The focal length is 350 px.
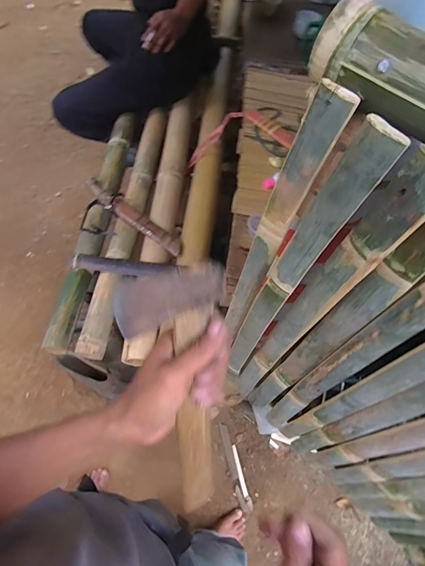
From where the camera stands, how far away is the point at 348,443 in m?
0.551

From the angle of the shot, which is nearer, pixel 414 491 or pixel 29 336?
pixel 414 491

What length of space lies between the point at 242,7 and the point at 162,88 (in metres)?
0.687

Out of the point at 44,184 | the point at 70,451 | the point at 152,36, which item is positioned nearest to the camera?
the point at 70,451

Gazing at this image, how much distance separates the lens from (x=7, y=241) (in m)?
1.636

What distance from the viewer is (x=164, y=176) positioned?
1.134 m

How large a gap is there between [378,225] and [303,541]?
271 mm

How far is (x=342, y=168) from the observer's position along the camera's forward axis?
259mm

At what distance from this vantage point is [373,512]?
652 millimetres

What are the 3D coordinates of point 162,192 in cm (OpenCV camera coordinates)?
(-15.8, -28.5, 110.2)

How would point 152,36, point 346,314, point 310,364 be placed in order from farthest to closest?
point 152,36, point 310,364, point 346,314

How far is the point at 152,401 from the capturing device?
27.2 cm

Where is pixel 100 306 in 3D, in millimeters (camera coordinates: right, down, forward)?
(-288, 61, 905)

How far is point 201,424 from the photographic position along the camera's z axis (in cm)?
33.5

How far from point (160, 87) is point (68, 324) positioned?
2.959 ft

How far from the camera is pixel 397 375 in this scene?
0.362 m

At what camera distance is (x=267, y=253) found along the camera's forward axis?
0.390 metres

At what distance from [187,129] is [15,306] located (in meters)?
1.039

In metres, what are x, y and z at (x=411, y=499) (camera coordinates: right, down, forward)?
(0.291, 0.317, 0.515)

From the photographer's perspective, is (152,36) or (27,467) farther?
(152,36)

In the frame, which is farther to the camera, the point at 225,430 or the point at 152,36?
the point at 225,430

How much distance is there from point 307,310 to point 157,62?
116.8 cm

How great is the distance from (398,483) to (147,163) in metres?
1.097
